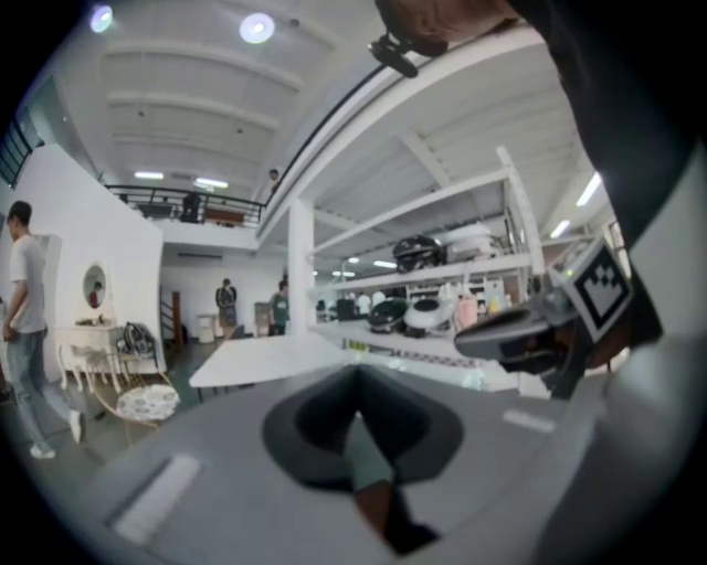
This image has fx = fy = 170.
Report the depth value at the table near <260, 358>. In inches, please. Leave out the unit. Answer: 29
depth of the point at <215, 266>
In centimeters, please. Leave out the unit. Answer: 377
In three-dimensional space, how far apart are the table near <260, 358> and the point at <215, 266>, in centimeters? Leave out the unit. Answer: 458
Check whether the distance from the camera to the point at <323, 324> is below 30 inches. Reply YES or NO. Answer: NO
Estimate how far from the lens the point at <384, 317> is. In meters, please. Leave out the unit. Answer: 1.19
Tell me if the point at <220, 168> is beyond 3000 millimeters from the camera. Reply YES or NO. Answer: YES
